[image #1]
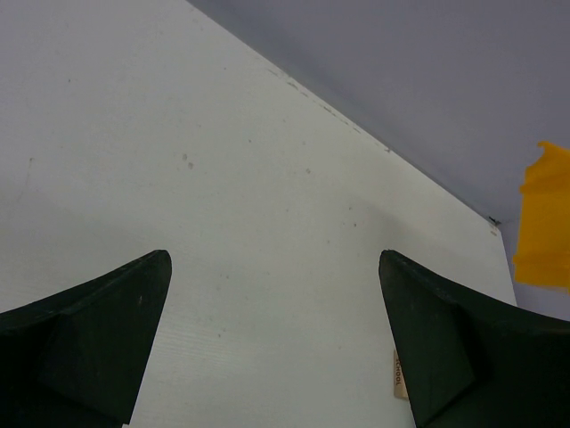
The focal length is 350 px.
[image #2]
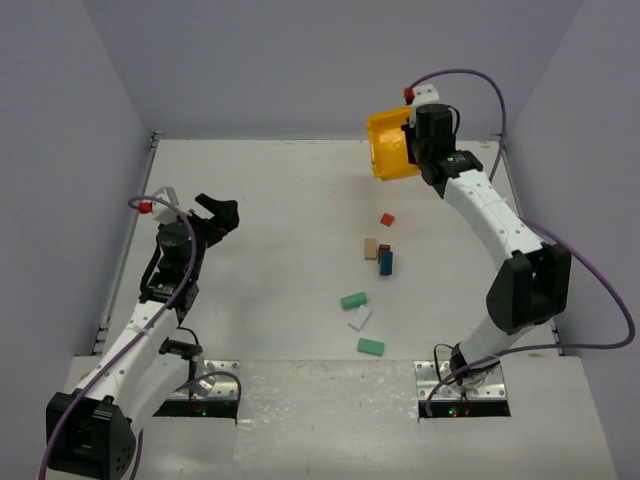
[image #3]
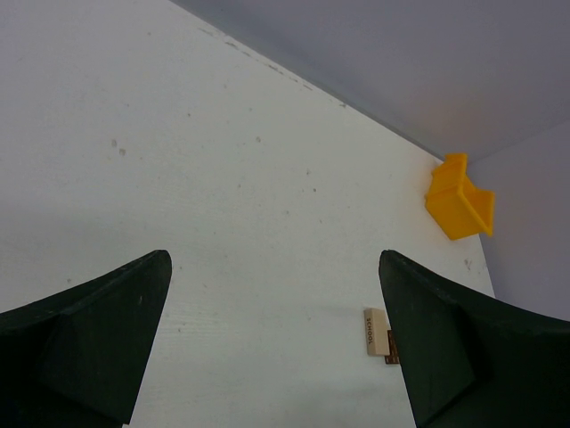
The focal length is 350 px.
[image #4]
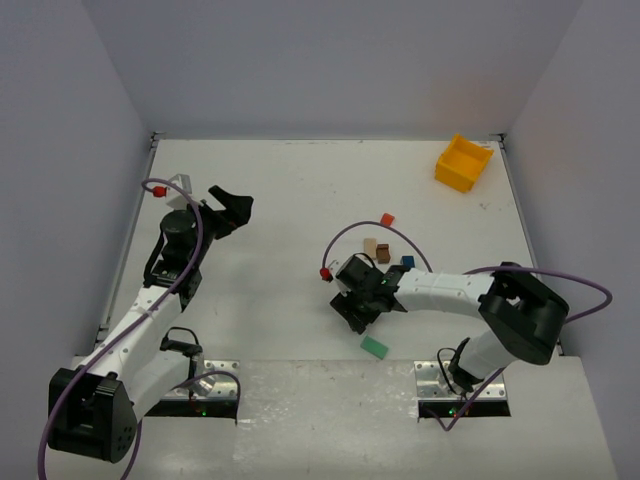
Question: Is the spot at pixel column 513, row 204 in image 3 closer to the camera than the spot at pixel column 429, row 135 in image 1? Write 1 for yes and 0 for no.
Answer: 0

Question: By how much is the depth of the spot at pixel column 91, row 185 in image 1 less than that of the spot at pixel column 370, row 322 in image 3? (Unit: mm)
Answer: 165 millimetres.

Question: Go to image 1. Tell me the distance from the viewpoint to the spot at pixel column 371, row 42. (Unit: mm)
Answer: 529 millimetres.

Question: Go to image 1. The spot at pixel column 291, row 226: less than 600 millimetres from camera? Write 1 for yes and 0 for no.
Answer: 1

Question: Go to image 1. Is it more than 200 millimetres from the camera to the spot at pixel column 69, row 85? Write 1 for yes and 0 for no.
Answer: 1

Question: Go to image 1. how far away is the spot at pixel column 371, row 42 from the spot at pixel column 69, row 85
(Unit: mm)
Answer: 417 millimetres.

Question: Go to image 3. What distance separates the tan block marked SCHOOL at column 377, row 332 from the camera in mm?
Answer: 465 millimetres.

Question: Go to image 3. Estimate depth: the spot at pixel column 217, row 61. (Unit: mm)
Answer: 465 millimetres.

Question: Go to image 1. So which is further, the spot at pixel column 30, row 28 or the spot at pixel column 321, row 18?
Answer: The spot at pixel column 321, row 18.

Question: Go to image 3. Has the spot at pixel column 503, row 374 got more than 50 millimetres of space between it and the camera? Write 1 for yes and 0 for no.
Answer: 1

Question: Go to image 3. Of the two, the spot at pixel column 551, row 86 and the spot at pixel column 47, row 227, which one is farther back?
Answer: The spot at pixel column 551, row 86.

